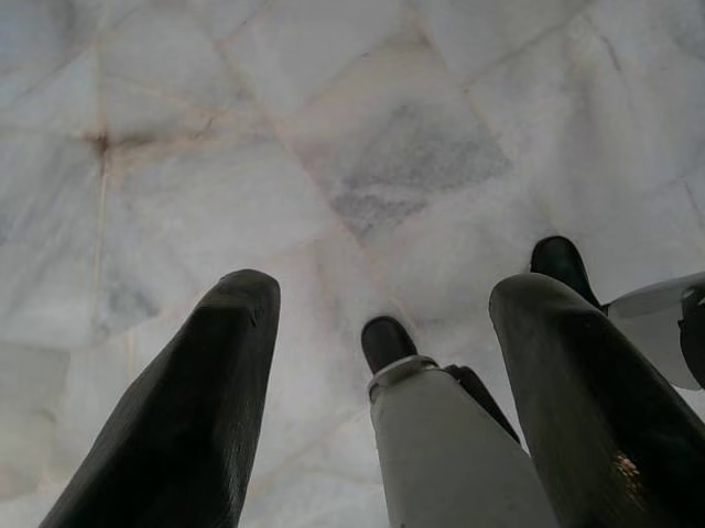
**Quick one: depth of the point at column 325, row 257? I need it in centimeters. Format: JSON**
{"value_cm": 67.3}

**For this image, determine the depth of the point at column 100, row 211. I need it in centimeters. Format: JSON**
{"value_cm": 68.3}

**Camera distance of the point at column 635, row 257? I need it in centimeters. Format: JSON**
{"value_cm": 65.8}

